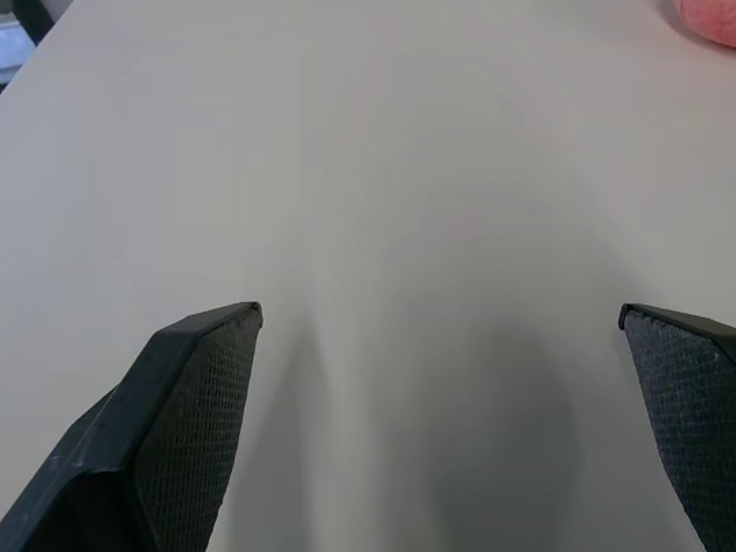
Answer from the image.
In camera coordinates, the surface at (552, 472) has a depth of 100 mm.
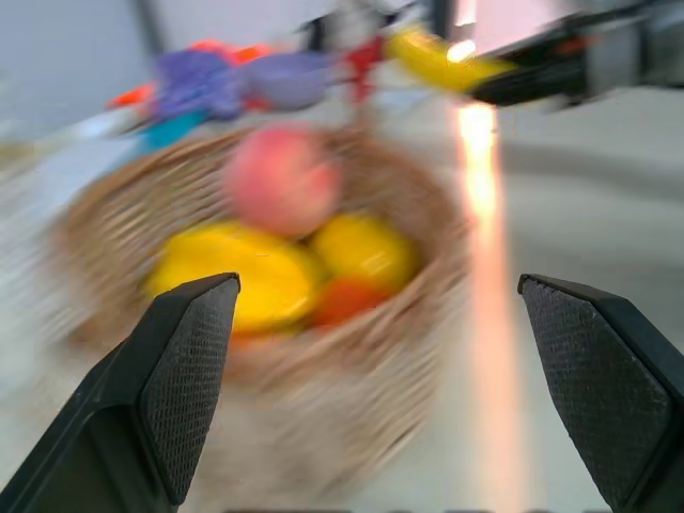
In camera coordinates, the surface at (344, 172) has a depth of 284 mm.
